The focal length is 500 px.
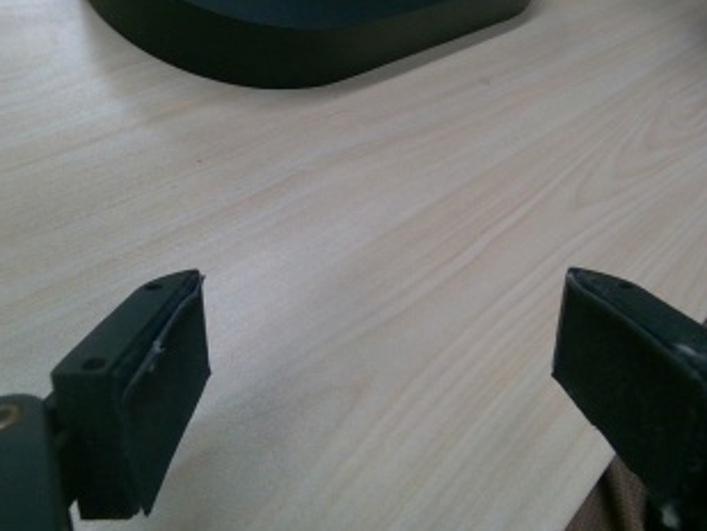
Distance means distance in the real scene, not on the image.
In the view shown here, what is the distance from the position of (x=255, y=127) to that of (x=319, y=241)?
5.6 cm

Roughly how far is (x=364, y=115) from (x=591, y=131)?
131 mm

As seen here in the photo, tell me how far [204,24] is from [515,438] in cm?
17.9

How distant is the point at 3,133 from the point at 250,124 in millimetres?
84

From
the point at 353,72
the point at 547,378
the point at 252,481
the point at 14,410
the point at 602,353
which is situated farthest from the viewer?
the point at 353,72

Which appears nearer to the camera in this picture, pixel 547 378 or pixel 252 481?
pixel 252 481

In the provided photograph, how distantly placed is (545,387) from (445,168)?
0.322 ft

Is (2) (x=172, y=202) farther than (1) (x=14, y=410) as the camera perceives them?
Yes

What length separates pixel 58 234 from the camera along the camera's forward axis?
0.482 ft

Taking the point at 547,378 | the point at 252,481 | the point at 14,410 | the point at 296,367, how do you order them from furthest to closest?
the point at 547,378 > the point at 296,367 > the point at 252,481 > the point at 14,410

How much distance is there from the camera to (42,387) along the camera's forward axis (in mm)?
125

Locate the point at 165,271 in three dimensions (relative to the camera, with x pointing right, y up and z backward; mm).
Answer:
(-59, -2, -152)

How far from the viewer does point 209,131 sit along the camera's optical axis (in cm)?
18.6

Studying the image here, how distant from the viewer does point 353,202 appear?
0.19 metres

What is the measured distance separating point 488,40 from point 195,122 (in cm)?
18.2

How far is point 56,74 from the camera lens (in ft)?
0.58

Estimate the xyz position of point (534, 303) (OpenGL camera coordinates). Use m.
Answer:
(0.069, -0.014, -0.192)

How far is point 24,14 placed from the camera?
185mm

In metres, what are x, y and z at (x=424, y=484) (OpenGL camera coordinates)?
(0.020, -0.063, -0.144)

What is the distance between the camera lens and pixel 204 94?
194 millimetres

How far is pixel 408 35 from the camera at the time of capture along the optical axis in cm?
23.4

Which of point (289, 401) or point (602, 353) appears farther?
point (289, 401)

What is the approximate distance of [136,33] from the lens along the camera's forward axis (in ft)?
0.62
